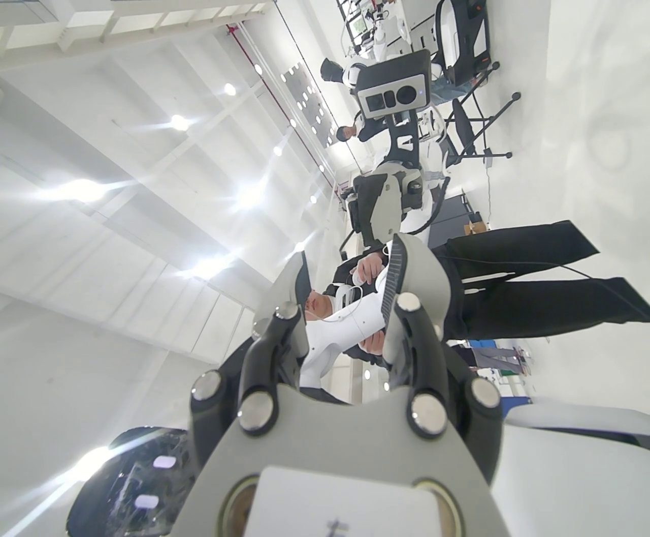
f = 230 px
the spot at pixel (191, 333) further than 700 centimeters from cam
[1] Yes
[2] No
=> 2
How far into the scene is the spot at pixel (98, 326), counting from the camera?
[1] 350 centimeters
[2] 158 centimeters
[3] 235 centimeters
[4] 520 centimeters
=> 1
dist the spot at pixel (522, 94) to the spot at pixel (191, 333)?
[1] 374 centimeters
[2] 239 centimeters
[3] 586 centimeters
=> 3
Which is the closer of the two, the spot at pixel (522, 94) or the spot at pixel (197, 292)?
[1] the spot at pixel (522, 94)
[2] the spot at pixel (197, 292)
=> 1
